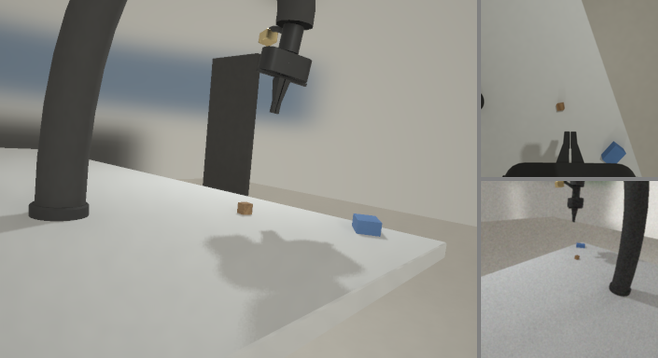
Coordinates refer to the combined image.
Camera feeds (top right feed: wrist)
[INFO] the cube located at 560,106 depth: 36.2 cm
[INFO] camera-nearest of the spot at pixel 506,123 and the spot at pixel 623,35: The spot at pixel 506,123
[INFO] the spot at pixel 503,60 z distance from camera: 39.1 cm
